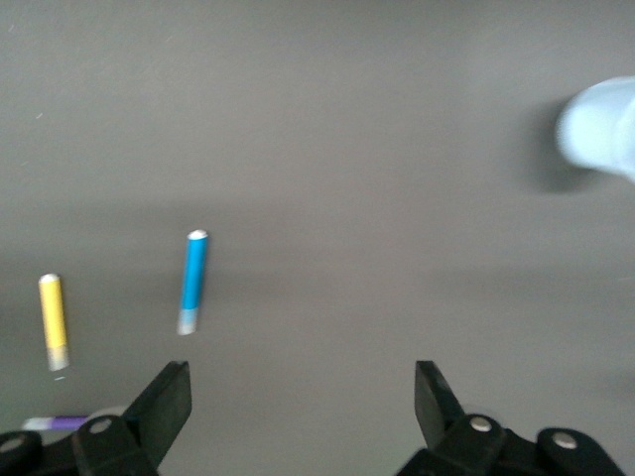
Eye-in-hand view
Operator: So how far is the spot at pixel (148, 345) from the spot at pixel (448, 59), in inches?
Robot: It's about 18.3 in.
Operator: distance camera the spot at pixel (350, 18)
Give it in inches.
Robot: Maybe 14.0 in.
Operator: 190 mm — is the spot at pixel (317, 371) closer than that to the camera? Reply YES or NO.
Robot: NO
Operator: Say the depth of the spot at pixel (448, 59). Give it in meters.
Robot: Close to 0.361 m.
